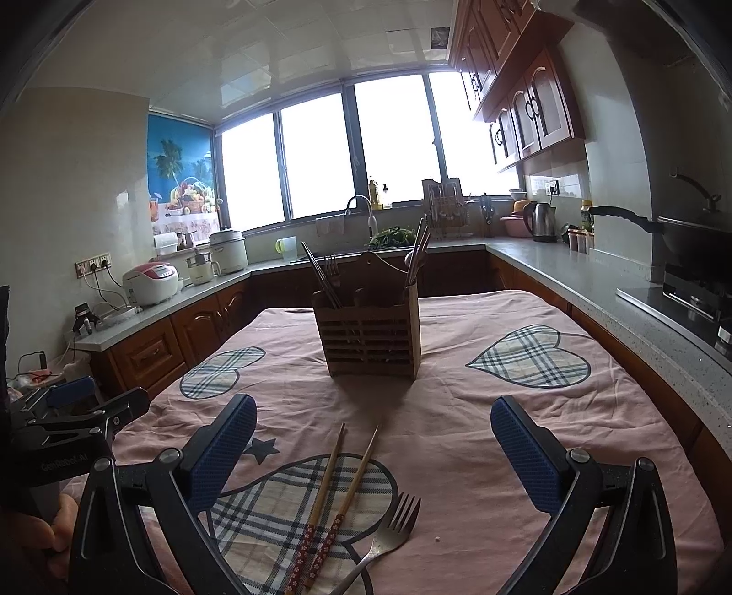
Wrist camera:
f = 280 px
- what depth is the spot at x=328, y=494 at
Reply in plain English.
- I'd estimate 0.23 m.
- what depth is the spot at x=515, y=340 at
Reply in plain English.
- I'd estimate 0.45 m.
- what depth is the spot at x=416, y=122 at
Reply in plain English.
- I'd estimate 1.85 m.
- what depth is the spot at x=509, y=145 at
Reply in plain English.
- I'd estimate 1.32 m.
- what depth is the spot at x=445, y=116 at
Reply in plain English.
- I'd estimate 1.79 m.
